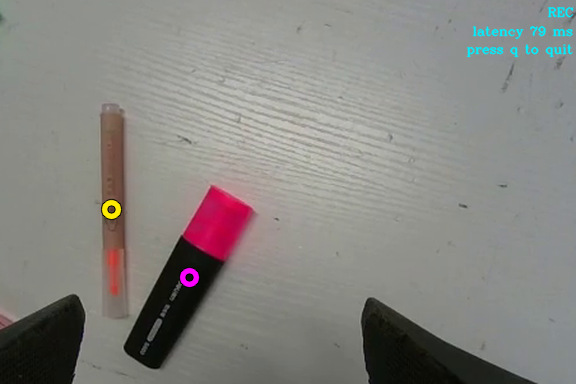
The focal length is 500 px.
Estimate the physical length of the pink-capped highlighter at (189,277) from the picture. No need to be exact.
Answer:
Maybe 10 centimetres.
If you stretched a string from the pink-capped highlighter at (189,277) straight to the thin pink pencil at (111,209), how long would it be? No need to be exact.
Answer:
It's about 6 centimetres.
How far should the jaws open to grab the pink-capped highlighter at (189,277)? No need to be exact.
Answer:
Looks like 3 centimetres.
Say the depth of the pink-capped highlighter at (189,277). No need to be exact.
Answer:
Around 27 centimetres.
